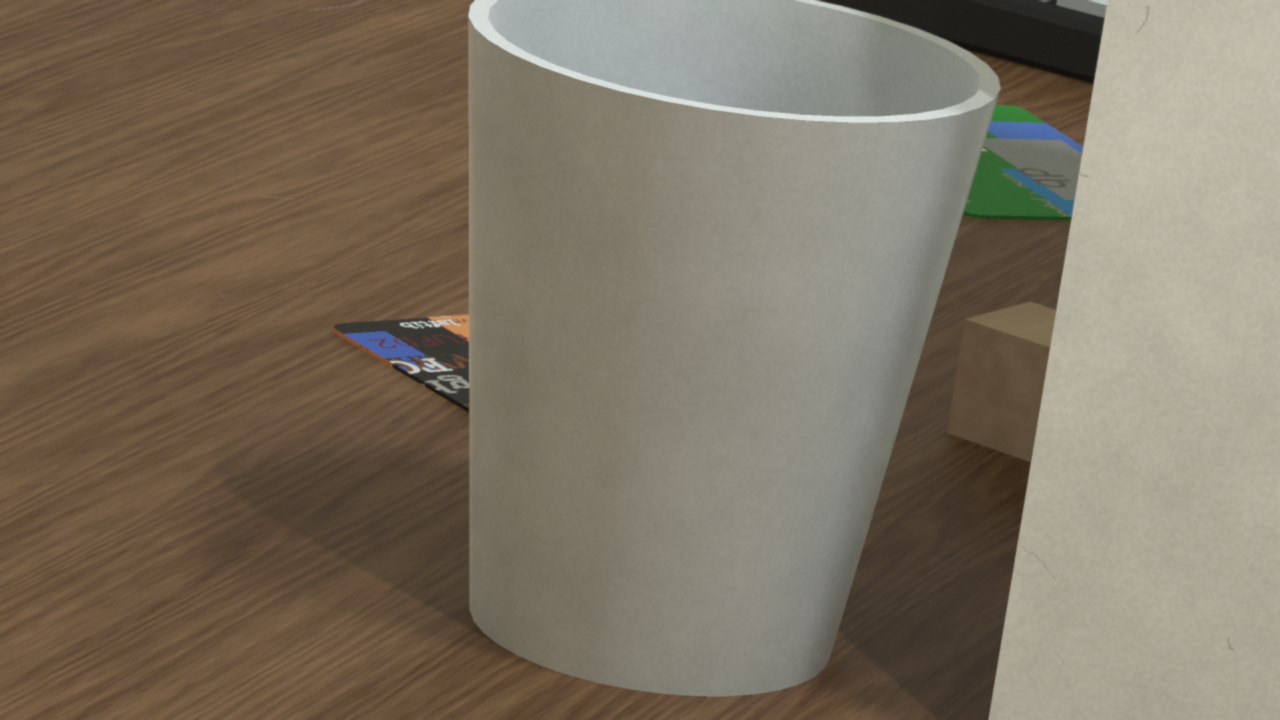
Euclidean the surface at x=919, y=58–the cup at pixel x=697, y=320 = 7.3 centimetres
distance the surface at x=537, y=351 to the surface at x=1161, y=635 = 10.3 centimetres
the cup at pixel x=697, y=320 camera distance = 81.0 centimetres
